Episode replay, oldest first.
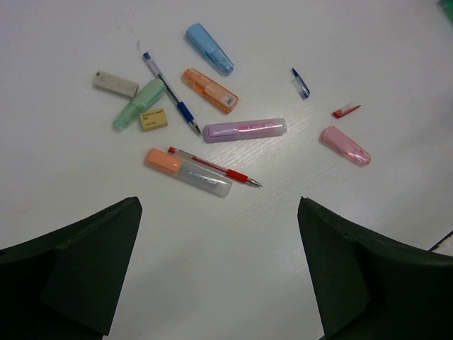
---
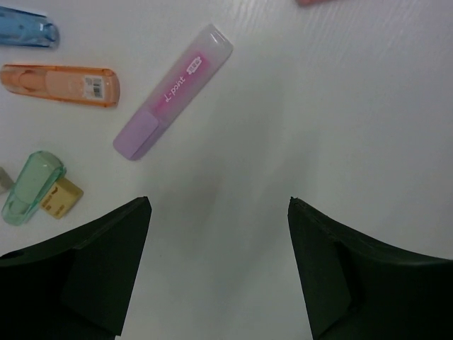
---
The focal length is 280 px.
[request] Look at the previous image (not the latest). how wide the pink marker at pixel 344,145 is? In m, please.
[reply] Approx. 0.029 m
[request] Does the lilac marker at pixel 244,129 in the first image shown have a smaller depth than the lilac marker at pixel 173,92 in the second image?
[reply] No
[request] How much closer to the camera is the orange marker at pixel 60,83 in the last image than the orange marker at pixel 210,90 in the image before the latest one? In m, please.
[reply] 0.186 m
